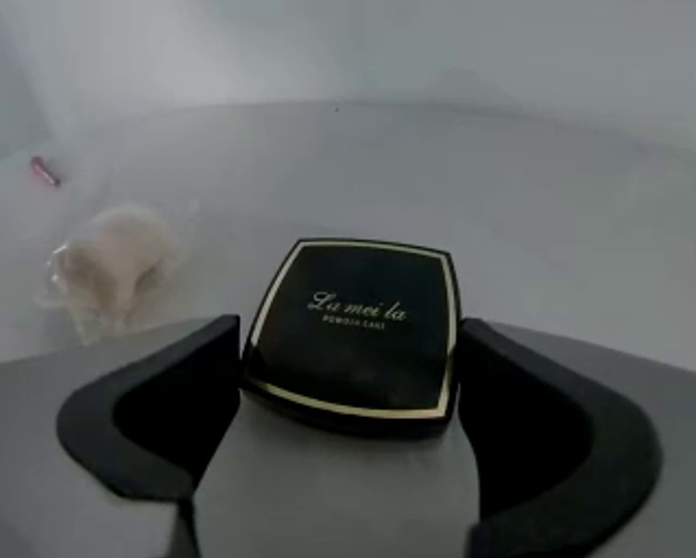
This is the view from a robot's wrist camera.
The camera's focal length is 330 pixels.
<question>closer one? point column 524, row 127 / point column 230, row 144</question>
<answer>point column 524, row 127</answer>
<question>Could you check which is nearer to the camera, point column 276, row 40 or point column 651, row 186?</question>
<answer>point column 651, row 186</answer>
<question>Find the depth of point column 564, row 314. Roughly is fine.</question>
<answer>roughly 0.14 m</answer>
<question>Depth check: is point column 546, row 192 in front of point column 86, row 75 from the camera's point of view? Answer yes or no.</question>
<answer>yes</answer>
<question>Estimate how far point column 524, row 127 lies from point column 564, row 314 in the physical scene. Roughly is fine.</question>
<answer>roughly 0.17 m</answer>
